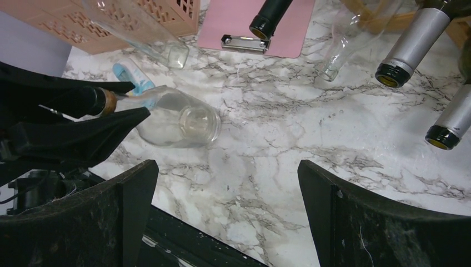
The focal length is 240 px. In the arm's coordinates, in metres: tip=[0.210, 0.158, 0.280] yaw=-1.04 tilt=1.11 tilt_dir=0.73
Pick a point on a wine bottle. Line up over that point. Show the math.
Wine bottle: pixel (437, 12)
Spot straight below the gripper: (296, 176)
Offset right in the picture: about 0.156 m
Offset up in the picture: about 0.135 m
Picture right, in the arm's axes = (cos(yaw), sin(yaw)) = (cos(-1.04), sin(-1.04)) = (0.506, -0.862)
Picture up, in the arm's axes = (-sin(yaw), cos(yaw)) = (0.862, 0.506)
Move = offset right * picture right + offset up * picture up = 0.156 * (0.506, -0.862) + 0.135 * (0.862, 0.506) = (0.195, -0.066) m
Target = tip + move = (0.210, 0.158) + (0.195, -0.066) = (0.405, 0.092) m
Distance to move = sqrt(0.195^2 + (-0.066)^2) = 0.206 m
Lined up before the move (within 0.02 m)? 0.206 >= 0.02, so no
